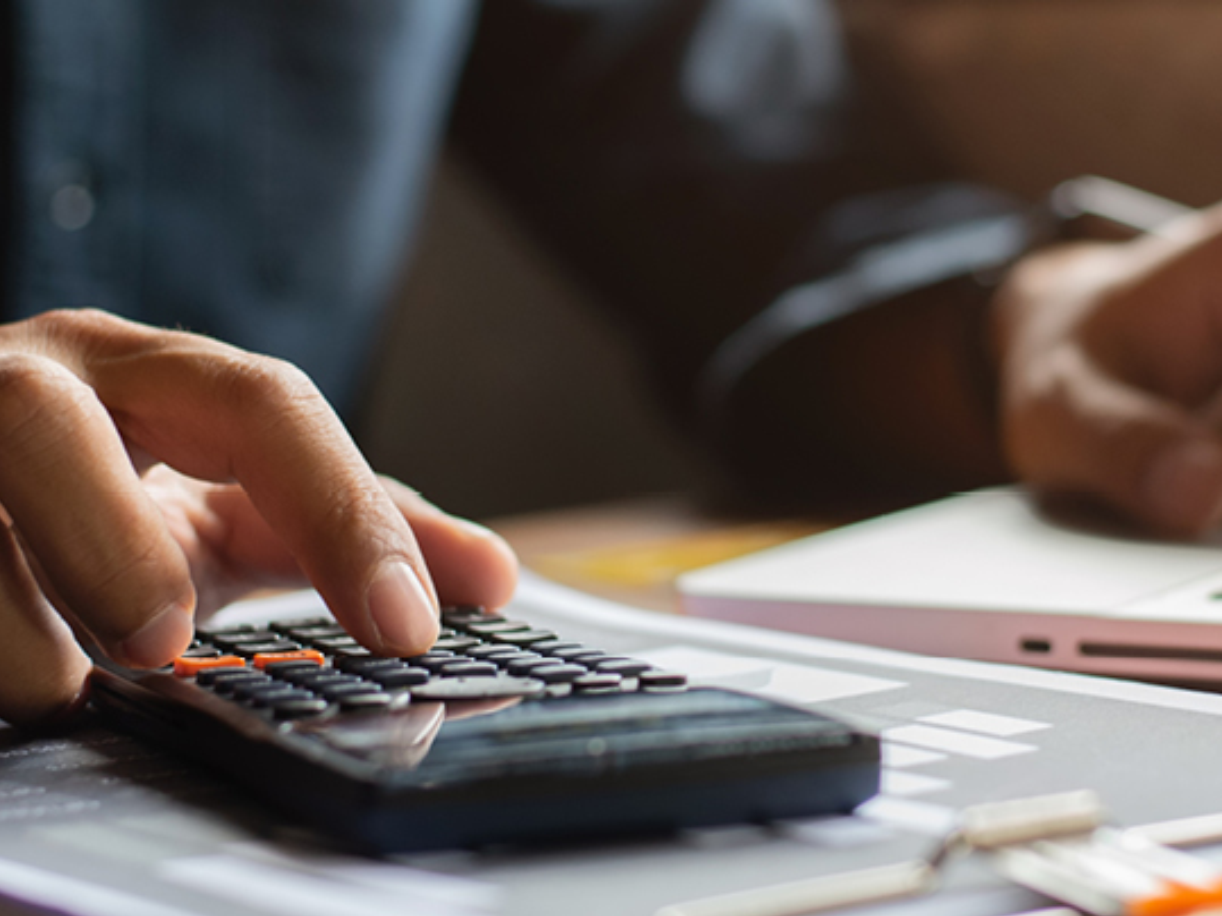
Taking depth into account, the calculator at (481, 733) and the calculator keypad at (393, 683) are 0.048 meters apart.
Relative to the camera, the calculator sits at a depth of 0.354 meters.
